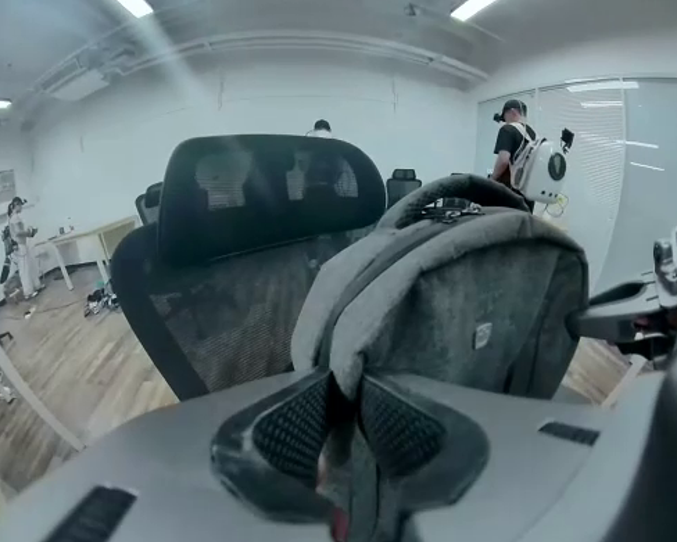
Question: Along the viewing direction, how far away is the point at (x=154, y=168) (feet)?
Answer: 7.4ft.

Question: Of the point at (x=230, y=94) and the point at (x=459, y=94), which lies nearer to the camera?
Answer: The point at (x=230, y=94).

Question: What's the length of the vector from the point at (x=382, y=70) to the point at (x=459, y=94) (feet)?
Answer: 4.5ft.

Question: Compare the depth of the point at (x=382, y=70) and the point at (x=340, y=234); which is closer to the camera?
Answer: The point at (x=340, y=234).

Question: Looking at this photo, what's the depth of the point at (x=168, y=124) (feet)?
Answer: 6.8ft.

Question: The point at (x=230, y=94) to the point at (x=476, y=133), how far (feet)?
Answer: 12.4ft.

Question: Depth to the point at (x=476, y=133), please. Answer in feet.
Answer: 8.7ft.

